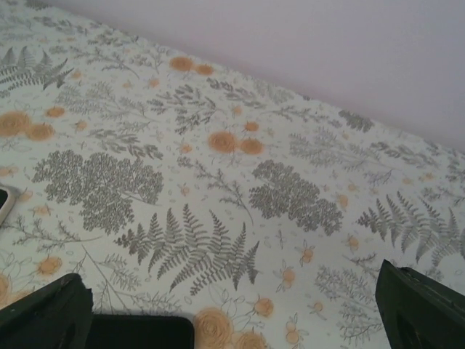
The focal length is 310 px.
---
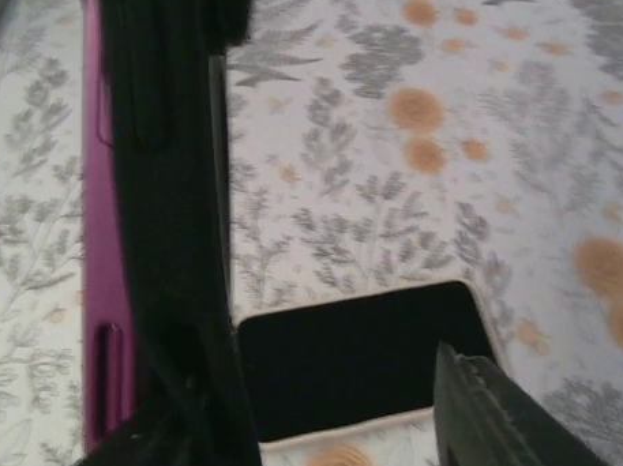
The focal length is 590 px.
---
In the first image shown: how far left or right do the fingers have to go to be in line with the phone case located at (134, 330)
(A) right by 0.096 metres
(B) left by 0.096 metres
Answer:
B
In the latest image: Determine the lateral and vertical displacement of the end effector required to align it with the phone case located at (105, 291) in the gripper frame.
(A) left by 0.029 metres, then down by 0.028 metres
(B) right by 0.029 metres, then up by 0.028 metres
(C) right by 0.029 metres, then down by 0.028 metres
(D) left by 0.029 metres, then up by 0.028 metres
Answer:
D
